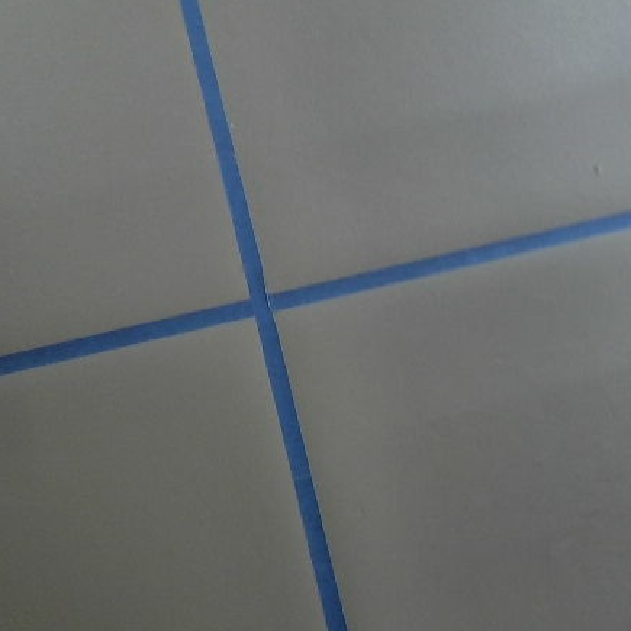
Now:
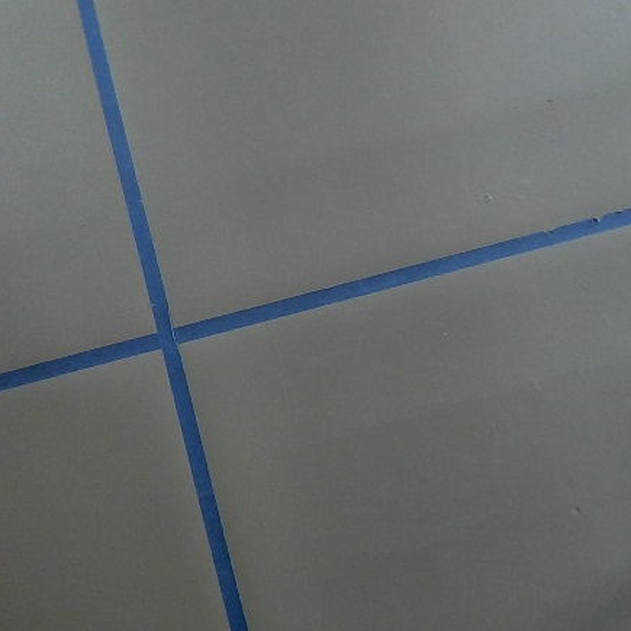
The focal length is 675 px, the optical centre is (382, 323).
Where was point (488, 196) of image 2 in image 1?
[598, 168]
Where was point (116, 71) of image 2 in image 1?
[208, 18]
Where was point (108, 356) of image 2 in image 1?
[194, 323]
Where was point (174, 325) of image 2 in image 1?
[269, 291]
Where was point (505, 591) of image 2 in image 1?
[622, 582]
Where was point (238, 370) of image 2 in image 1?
[338, 342]
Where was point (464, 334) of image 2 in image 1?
[576, 309]
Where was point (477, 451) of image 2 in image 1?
[592, 433]
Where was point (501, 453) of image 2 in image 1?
[615, 435]
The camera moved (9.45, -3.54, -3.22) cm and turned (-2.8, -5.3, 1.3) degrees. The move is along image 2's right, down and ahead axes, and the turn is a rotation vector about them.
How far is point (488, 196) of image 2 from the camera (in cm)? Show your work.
Same point in image 1: (598, 168)
Lens distortion: small
With the camera's turn undone = (598, 168) rotated by (2.8, 5.3, -1.3) degrees = (668, 121)
Disparity in x = 668 - 488 = 180 px
Pixels from centre = 668 - 382 = 286 px
Depth = (focal length * move right - pixels from centre * move ahead) / disparity = (675 * 9.45 - 286 * (-3.22)) / 180 = (6378.75 - (-920.92)) / 180 = 7299.67 / 180 = 40.6 cm
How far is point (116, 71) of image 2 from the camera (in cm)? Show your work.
Same point in image 1: (208, 18)
Lens distortion: small
With the camera's turn undone = (208, 18) rotated by (2.8, 5.3, -1.3) degrees = (263, -13)
Disparity in x = 263 - 116 = 147 px
Pixels from centre = 263 - 382 = -119 px
Depth = (focal length * move right - pixels from centre * move ahead) / disparity = (675 * 9.45 - (-119) * (-3.22)) / 147 = (6378.75 - 383.18) / 147 = 5995.57 / 147 = 40.8 cm
